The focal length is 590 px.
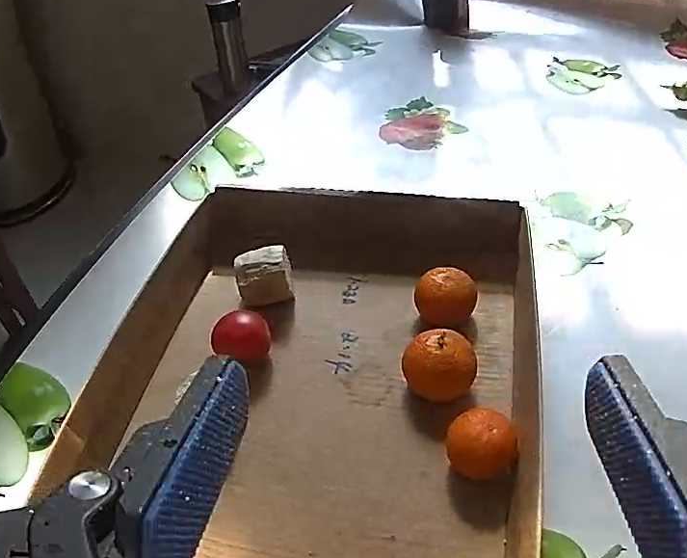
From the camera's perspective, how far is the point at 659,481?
3.06 inches

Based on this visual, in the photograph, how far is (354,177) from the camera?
0.442 metres

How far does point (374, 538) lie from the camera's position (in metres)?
0.235

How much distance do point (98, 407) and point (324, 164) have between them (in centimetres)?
26.4

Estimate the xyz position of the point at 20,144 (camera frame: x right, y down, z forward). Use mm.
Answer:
(-1073, -403, 1705)

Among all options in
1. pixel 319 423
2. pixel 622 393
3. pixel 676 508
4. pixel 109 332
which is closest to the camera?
pixel 676 508

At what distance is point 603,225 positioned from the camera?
1.201 ft

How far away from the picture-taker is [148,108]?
1.801m

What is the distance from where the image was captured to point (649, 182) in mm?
391

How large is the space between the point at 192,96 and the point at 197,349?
1.552 meters

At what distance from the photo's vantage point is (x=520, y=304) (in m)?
0.307

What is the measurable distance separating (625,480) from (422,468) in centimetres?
17.4

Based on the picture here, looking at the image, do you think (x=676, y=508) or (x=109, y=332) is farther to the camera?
(x=109, y=332)

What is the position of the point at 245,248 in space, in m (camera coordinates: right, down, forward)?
(-0.064, -0.019, 0.385)

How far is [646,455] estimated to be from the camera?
0.084 metres

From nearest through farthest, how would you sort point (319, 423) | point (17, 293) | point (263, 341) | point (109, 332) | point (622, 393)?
point (622, 393), point (319, 423), point (263, 341), point (109, 332), point (17, 293)

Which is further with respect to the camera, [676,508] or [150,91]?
[150,91]

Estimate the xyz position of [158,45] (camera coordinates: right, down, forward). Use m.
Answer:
(-0.573, -0.679, 1.625)

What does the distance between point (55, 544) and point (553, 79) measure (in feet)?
1.865

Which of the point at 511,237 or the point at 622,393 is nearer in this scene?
the point at 622,393

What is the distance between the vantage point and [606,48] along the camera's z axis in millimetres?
582

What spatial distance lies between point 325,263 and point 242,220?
65 millimetres

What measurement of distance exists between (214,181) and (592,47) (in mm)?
445
